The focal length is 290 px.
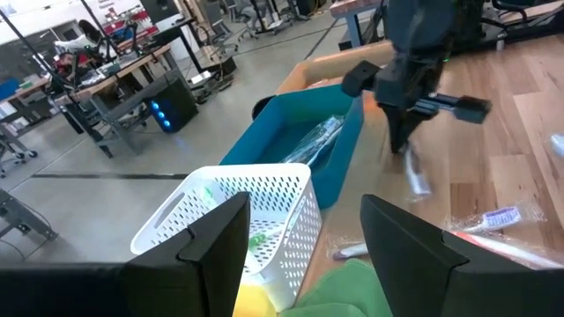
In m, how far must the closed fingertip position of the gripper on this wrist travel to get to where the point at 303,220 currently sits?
0.204

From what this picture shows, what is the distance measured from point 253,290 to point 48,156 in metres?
5.608

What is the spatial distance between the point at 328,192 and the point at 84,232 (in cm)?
265.3

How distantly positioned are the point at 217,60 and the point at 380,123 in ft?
15.298

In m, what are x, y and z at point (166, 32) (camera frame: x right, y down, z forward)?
(-1.495, -1.641, 3.601)

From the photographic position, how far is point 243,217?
0.283 feet

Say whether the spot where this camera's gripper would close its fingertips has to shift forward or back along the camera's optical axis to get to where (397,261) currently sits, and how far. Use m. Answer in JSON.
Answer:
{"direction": "back", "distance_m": 0.030}

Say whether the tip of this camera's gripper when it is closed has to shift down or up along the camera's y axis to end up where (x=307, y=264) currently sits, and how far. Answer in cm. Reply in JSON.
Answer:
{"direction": "down", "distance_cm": 9.7}

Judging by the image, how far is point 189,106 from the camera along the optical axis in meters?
3.556

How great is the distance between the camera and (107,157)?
11.701ft

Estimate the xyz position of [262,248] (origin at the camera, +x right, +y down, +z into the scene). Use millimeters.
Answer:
(-28, 113, 366)

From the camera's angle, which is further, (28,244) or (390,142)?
(28,244)

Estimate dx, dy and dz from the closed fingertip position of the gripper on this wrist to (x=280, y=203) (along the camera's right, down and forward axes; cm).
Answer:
(-1.4, 3.9, 27.6)

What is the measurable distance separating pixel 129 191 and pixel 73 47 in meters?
1.852

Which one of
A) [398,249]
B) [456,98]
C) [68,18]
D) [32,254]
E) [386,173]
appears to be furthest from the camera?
[68,18]

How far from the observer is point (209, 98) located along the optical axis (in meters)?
4.036

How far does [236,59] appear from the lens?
525.0 cm

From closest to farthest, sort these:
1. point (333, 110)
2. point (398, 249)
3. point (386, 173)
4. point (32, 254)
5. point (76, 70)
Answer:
point (398, 249) → point (386, 173) → point (333, 110) → point (32, 254) → point (76, 70)

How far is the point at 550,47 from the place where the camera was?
500 mm

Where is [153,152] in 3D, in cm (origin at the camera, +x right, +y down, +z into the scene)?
(-144.8, -9.2, 316.8)

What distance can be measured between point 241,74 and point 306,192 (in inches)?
174.97

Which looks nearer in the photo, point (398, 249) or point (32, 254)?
point (398, 249)

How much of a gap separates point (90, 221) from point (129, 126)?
143.2 cm

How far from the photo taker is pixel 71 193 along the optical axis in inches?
121.03

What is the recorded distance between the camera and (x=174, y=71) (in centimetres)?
352.6

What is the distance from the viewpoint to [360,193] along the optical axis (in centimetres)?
38.6
